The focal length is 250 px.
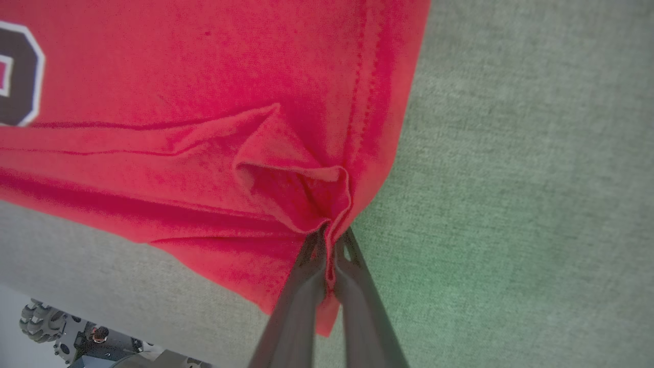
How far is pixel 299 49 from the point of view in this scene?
7.9 centimetres

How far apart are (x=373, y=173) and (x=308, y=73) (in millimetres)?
39

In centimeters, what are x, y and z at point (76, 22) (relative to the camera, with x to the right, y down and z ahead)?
(-9.4, -6.1, 8.9)

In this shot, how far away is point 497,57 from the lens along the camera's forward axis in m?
0.07

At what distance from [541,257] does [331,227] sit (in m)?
0.07

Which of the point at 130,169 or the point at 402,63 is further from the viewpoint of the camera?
the point at 130,169

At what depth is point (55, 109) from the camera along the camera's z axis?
0.340 feet

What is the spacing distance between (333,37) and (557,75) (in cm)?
6.9

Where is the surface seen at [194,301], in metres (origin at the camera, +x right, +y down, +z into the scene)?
(-0.067, 0.060, 0.126)

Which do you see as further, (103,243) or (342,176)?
(103,243)

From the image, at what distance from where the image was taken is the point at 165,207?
10.8 centimetres

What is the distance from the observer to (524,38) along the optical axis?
0.07 m

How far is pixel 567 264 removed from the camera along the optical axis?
8.5cm

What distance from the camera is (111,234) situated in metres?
0.12

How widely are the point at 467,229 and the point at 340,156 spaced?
51 millimetres

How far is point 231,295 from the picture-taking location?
12.0 centimetres

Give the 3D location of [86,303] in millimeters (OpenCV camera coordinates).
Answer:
(-144, 71, 145)

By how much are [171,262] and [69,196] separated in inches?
2.29

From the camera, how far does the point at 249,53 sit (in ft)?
0.27

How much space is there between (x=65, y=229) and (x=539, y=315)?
21.7 centimetres
